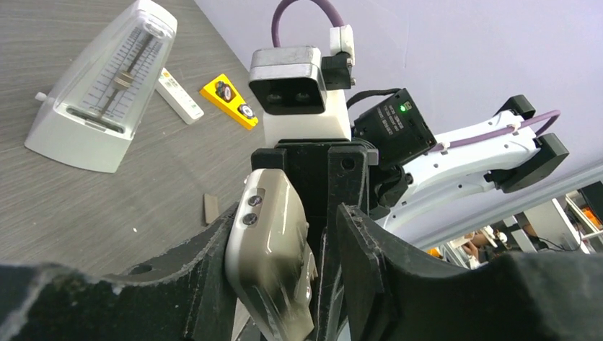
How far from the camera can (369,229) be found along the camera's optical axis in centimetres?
10.6

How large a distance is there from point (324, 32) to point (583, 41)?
0.52 metres

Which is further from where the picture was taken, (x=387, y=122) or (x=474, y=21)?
(x=474, y=21)

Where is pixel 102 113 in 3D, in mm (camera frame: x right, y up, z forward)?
(-217, 62, 337)

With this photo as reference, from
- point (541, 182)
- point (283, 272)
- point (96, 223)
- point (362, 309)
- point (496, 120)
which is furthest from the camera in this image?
point (541, 182)

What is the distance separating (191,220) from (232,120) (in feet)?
0.88

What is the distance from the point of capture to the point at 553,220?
0.82m

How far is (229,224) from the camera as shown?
0.375 ft

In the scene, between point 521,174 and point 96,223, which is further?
point 521,174

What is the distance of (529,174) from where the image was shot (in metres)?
0.39

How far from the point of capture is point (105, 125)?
346mm

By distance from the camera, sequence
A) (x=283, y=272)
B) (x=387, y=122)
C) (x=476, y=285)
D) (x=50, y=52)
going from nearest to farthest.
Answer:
(x=476, y=285)
(x=283, y=272)
(x=387, y=122)
(x=50, y=52)

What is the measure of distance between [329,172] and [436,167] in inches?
8.36

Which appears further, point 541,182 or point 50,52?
point 541,182

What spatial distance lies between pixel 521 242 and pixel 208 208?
853mm

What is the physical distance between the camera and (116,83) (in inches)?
12.43

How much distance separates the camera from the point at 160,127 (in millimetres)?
491

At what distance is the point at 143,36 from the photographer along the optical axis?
0.29 metres

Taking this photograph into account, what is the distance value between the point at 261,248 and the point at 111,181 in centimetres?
36.5

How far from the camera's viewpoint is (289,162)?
206 millimetres

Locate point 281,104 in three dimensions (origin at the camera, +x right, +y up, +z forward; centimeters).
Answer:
(-1.3, 4.2, 19.9)

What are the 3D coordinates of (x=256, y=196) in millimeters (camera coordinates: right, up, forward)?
(-17, -10, 119)

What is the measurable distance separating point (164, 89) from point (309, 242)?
42.9 centimetres
